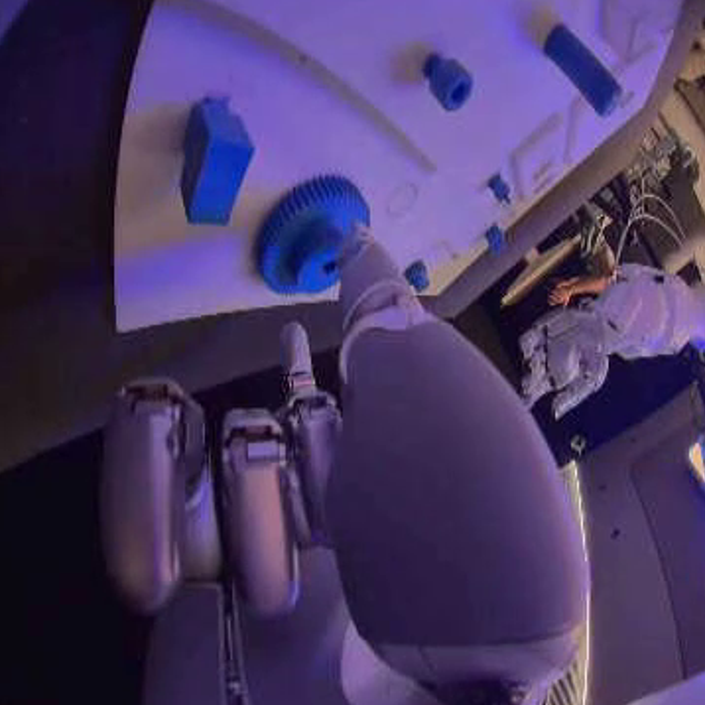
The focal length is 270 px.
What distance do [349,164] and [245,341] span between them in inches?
4.92

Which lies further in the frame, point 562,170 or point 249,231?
point 562,170

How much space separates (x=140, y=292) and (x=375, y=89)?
0.375 ft

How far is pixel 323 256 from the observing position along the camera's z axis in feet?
0.392

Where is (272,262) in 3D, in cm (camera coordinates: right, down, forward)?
(-3.6, -3.3, 11.5)

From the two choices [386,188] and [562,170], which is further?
[562,170]

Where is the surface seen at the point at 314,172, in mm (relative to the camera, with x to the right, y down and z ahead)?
(-17, -62, 104)

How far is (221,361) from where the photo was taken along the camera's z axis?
0.186 meters

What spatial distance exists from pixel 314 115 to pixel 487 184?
169mm

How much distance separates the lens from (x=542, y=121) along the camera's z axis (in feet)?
0.463

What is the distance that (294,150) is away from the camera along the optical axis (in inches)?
3.56

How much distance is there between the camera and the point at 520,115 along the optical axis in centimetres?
12.9

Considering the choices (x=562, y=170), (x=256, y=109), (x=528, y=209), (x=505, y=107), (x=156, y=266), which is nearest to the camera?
(x=256, y=109)

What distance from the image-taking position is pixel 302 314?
207 millimetres

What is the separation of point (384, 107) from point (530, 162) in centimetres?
16.3

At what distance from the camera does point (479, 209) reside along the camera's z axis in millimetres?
222

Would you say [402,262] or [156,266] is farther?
[402,262]

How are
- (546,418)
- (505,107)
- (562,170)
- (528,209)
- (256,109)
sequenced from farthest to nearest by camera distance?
1. (546,418)
2. (528,209)
3. (562,170)
4. (505,107)
5. (256,109)

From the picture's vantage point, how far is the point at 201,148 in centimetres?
5.2

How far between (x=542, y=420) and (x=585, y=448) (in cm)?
45.7

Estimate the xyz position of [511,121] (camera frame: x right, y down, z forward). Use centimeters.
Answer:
(10.0, -12.5, 13.1)

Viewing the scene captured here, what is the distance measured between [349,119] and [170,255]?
8.2 cm

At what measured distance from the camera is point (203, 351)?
0.160 meters
